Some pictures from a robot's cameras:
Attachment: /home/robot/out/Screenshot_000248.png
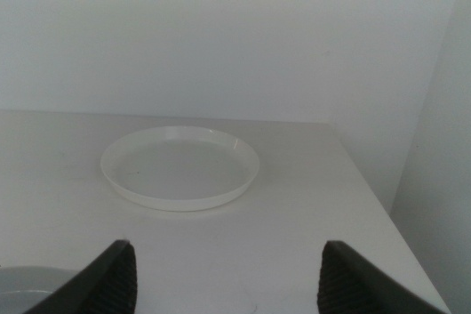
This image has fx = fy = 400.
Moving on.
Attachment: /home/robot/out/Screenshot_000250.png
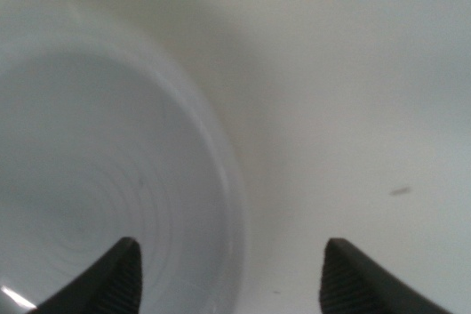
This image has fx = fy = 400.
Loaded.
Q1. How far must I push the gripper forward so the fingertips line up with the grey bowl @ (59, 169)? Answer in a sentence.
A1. Ignoring sideways offset, the grey bowl @ (59, 169) is ahead of the fingertips along the gripper's pointing direction by 3.1 inches.

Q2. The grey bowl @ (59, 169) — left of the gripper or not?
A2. Yes

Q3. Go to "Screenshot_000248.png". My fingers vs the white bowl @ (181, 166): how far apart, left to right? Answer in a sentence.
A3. The side offset from the fingertips to the white bowl @ (181, 166) works out to 1.7 inches left.

